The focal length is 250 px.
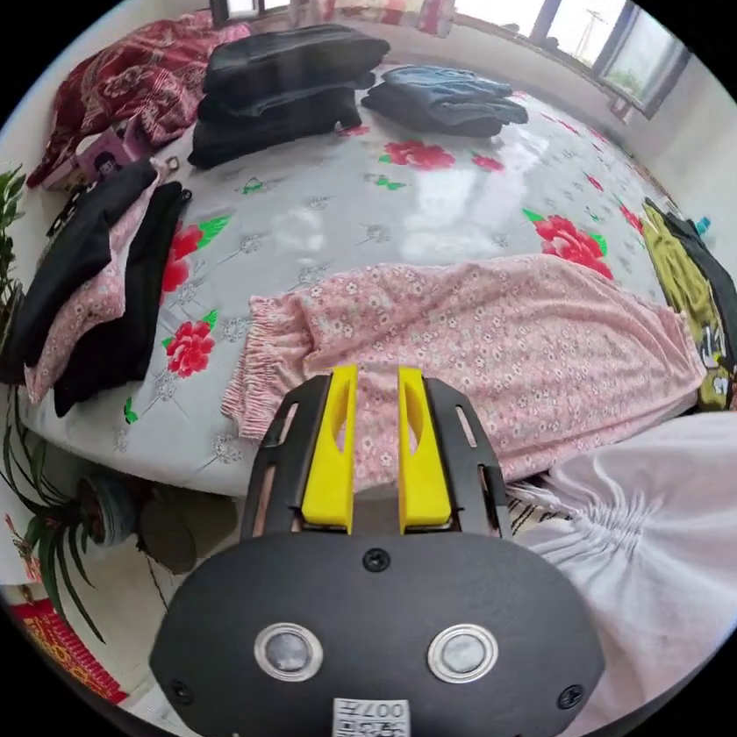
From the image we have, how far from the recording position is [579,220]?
337mm

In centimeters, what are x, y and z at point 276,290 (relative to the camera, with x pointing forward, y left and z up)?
(27.9, 11.1, 9.3)

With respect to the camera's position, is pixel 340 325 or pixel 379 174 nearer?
pixel 340 325

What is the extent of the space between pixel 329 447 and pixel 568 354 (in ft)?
1.062

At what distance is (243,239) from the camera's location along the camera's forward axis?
29.9cm

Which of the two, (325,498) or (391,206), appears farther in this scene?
(391,206)

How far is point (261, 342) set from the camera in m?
0.237

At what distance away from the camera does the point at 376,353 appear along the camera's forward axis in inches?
9.97

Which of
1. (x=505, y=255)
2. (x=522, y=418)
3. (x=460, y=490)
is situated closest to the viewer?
(x=460, y=490)

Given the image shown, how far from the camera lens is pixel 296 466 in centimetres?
7.3

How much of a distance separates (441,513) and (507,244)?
0.394 meters

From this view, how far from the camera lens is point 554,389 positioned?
0.242 metres

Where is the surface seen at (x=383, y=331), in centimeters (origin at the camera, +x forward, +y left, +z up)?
(25.4, -1.6, 3.9)

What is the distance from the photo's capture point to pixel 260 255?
29.2cm

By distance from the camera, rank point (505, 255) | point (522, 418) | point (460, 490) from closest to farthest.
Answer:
point (460, 490) → point (522, 418) → point (505, 255)

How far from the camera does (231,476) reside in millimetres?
229

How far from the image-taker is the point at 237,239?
0.299 m

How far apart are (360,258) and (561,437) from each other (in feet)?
1.089

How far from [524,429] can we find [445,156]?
1.644ft

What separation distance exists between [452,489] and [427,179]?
455mm

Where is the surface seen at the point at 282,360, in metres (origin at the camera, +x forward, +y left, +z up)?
(0.234, 0.084, 0.008)

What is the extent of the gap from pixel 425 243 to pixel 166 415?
0.394 meters

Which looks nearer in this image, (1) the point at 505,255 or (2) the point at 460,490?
(2) the point at 460,490
